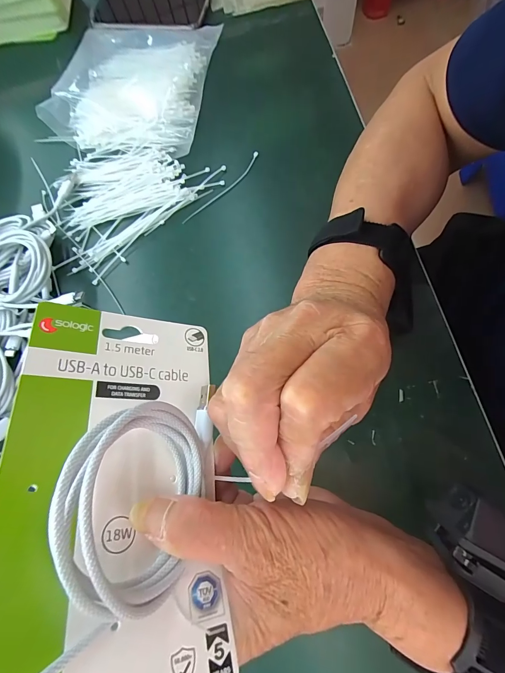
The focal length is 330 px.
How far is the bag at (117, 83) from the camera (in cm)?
40.5
